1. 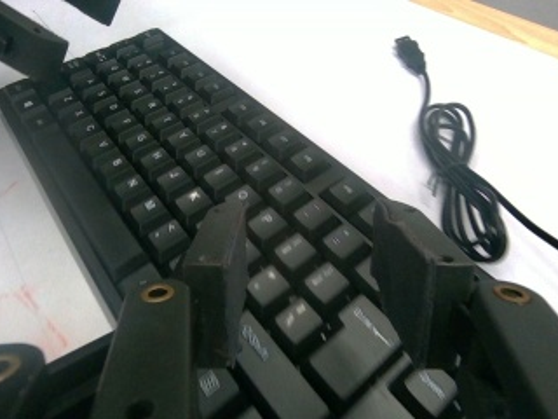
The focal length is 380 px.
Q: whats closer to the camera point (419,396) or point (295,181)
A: point (419,396)
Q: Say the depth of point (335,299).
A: around 5.8 inches
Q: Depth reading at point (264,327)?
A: around 5.7 inches
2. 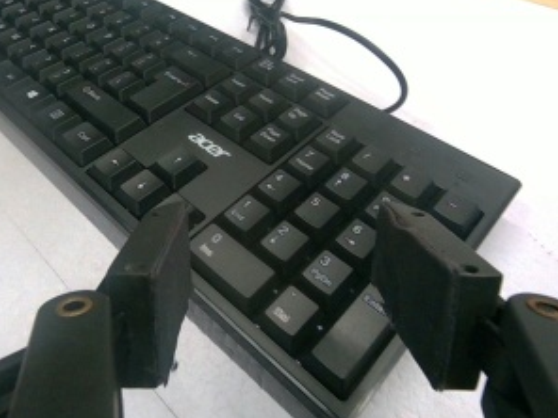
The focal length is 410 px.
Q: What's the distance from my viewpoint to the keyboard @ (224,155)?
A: around 7.1 inches
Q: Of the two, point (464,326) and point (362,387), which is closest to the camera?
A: point (464,326)
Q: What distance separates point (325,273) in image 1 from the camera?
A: around 6.0 inches
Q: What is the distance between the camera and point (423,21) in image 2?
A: around 12.3 inches
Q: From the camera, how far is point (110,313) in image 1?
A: around 6.5 inches
